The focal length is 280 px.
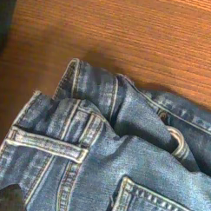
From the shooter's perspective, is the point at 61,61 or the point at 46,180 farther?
the point at 61,61

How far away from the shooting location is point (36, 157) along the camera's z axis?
244 millimetres

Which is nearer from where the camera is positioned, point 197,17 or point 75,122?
point 75,122

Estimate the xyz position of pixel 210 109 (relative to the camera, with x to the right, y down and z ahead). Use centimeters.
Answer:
(11.3, 0.4, 29.1)

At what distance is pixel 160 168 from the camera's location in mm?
261

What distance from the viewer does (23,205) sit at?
0.332 feet

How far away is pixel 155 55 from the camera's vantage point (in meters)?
0.295

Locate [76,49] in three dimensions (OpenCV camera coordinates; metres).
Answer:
(-0.030, -0.058, 0.306)

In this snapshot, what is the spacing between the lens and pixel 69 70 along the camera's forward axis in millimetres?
289

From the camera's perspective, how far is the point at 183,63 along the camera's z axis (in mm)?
291

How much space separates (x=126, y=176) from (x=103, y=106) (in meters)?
0.066

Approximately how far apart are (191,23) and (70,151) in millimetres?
178

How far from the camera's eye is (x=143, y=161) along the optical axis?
0.844 ft

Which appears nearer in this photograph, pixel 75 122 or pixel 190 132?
pixel 75 122

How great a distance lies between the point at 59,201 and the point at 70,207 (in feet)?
0.036

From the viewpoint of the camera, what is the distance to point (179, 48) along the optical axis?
291 millimetres

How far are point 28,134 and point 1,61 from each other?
11.6 centimetres

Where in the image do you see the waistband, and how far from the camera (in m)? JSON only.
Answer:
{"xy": [48, 143], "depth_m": 0.241}
